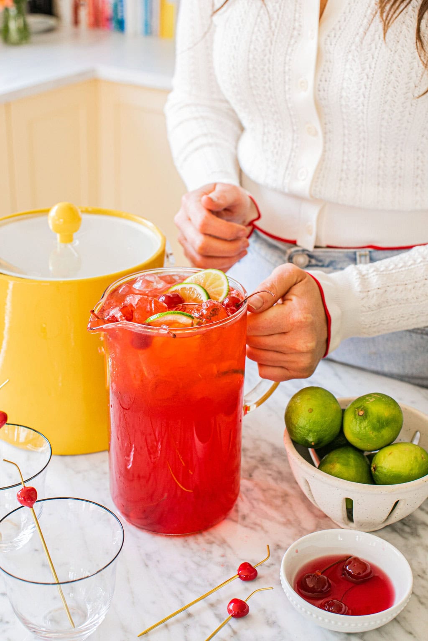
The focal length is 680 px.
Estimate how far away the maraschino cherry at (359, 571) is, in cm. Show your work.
Edges: (342, 571), (372, 571)
Real size: about 2.8 cm
Size in the image = 372 - 342 = 30 px
Depth = focal length * real size / size in the image = 680 * 2.8 / 30 = 63.5 cm
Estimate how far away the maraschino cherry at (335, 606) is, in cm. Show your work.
Edges: (320, 602), (347, 610)
Real size: about 2.4 cm
Size in the image = sqrt((347 - 320)^2 + (610 - 602)^2) = 28 px
Depth = focal length * real size / size in the image = 680 * 2.4 / 28 = 58.3 cm
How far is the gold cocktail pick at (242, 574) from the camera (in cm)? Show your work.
Edges: (139, 636), (269, 547)
Real size: about 14.3 cm
Size in the image = sqrt((269 - 139)^2 + (636 - 547)^2) = 158 px
Depth = focal length * real size / size in the image = 680 * 14.3 / 158 = 61.5 cm
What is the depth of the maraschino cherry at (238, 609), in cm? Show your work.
Edges: (227, 608), (249, 608)
Real size: about 2.0 cm
Size in the image = 249 - 227 = 22 px
Depth = focal length * real size / size in the image = 680 * 2.0 / 22 = 61.8 cm
